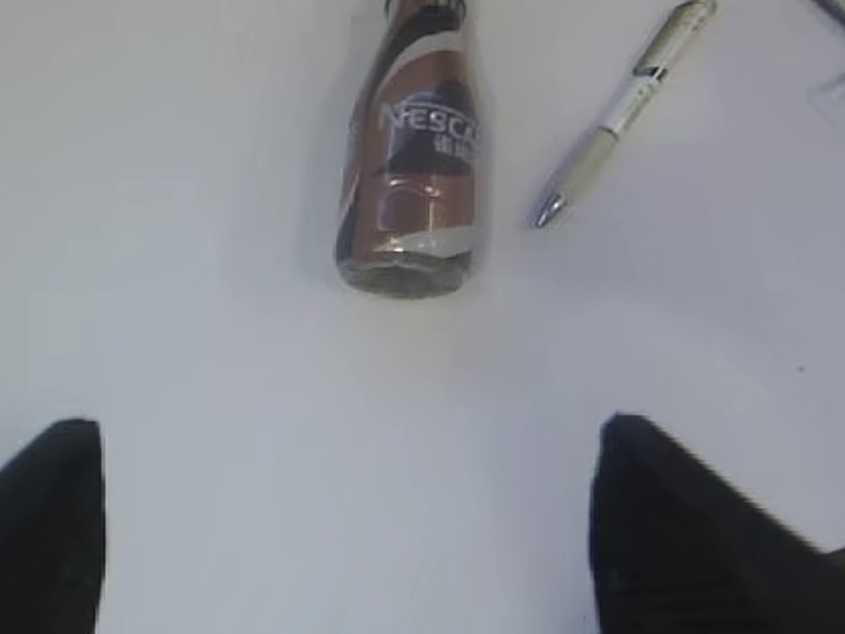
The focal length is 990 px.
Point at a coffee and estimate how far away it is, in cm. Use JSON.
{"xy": [418, 128], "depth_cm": 41.1}
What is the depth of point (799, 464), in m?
0.409
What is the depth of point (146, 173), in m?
0.479
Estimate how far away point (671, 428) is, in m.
0.418
